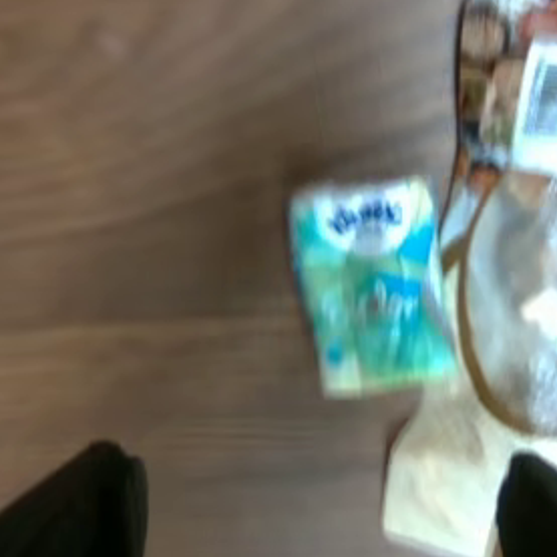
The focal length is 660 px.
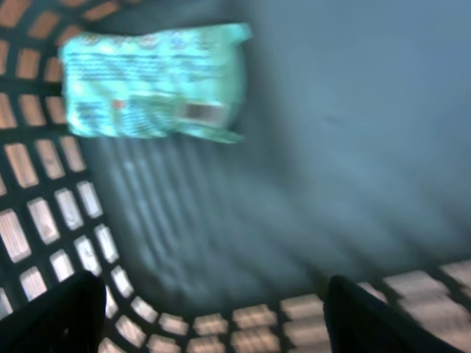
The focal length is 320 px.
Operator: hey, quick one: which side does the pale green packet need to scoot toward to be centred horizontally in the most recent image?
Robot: right
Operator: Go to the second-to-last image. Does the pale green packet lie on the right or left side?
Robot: right
